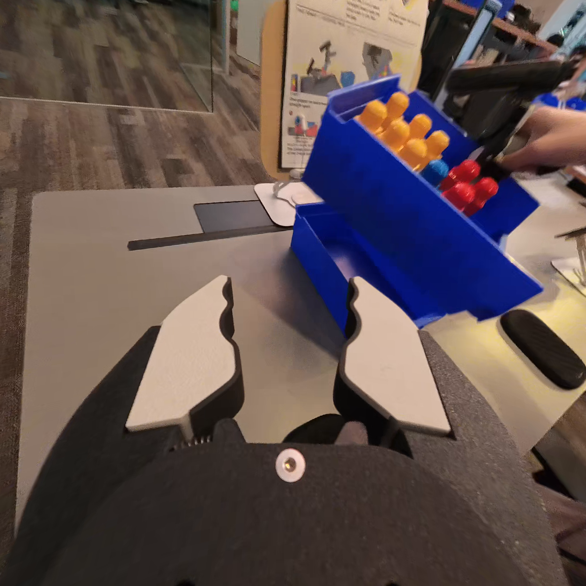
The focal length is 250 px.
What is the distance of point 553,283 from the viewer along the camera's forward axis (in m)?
0.759

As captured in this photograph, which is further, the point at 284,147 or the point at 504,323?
the point at 504,323

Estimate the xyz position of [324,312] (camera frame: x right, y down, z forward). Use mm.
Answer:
(62, 37, 474)

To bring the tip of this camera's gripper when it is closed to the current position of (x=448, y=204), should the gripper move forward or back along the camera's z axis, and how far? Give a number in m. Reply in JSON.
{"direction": "forward", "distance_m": 0.092}

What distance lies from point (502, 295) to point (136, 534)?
1.077ft

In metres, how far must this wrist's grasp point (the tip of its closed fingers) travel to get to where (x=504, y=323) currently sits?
0.664

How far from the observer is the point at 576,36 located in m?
4.589

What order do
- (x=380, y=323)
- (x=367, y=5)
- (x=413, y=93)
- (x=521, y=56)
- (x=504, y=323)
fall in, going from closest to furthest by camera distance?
(x=380, y=323), (x=413, y=93), (x=367, y=5), (x=504, y=323), (x=521, y=56)

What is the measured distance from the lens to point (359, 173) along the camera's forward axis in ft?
0.884

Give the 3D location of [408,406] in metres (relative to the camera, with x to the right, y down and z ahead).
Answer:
(0.031, 0.030, 0.065)

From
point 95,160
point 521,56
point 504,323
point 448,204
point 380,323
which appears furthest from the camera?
point 521,56

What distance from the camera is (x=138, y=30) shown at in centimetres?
335.0

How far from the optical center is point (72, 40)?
2.675 metres

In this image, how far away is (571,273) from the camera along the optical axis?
884 mm

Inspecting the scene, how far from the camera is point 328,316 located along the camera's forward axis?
1.544 feet

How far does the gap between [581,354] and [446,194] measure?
26.05 inches

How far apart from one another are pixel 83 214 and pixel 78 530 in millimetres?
581

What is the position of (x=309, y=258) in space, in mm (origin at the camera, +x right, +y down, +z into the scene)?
(33, -68, 487)

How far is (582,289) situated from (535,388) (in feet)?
2.066

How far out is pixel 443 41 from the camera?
6.602 ft

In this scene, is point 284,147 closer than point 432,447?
No

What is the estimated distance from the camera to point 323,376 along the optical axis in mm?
400

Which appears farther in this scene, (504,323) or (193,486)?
(504,323)

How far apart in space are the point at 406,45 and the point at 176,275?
59.3cm

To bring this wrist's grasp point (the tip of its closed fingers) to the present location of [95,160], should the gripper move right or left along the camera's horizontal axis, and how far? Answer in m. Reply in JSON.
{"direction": "left", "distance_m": 1.314}

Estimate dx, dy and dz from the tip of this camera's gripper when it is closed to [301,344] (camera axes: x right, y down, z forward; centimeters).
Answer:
(1.5, 9.7, 27.8)

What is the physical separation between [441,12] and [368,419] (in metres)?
3.014
